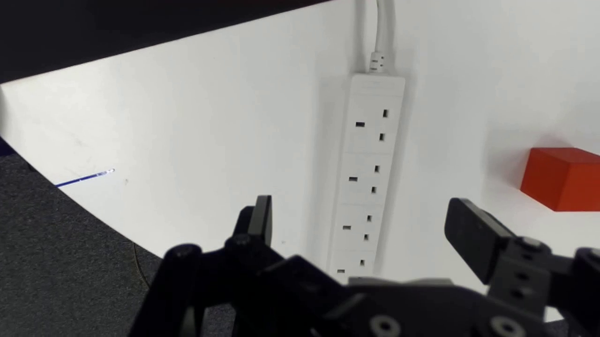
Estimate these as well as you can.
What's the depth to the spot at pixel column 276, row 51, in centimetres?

29 centimetres

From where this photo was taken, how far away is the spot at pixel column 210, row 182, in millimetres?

336 millimetres

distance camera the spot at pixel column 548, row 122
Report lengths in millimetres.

325 millimetres

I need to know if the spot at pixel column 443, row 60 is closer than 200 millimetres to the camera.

no

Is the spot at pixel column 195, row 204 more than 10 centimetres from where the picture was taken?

yes

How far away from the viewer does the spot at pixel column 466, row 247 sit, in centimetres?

14 centimetres

